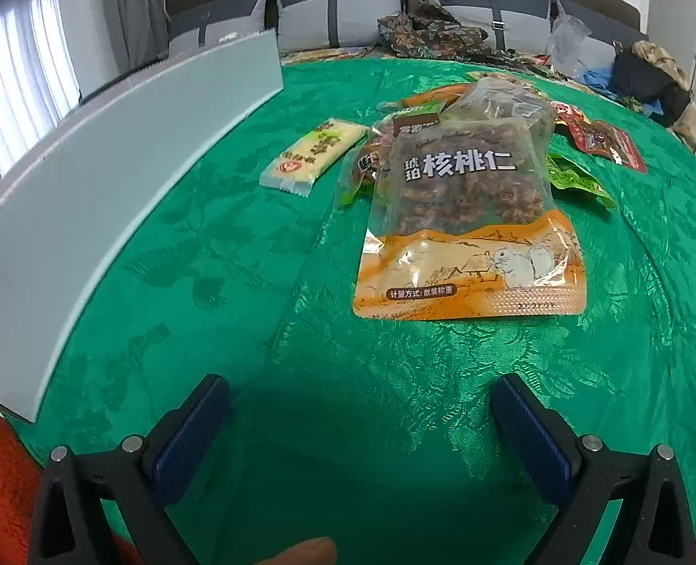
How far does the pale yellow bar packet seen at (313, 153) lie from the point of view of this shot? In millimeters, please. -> The pale yellow bar packet seen at (313, 153) is at a depth of 206 mm.
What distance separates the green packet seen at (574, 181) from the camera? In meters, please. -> Looking through the camera, the green packet seen at (574, 181) is about 0.167 m away.
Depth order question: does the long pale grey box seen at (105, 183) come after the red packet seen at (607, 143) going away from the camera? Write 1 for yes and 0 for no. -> 0
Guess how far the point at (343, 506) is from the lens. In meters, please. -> Looking through the camera, the point at (343, 506) is about 0.083 m away.
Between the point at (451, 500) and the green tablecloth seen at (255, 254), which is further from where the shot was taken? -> Out of the green tablecloth seen at (255, 254) and the point at (451, 500), the one further from the camera is the green tablecloth seen at (255, 254).
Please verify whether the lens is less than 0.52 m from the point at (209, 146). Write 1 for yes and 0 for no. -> 1
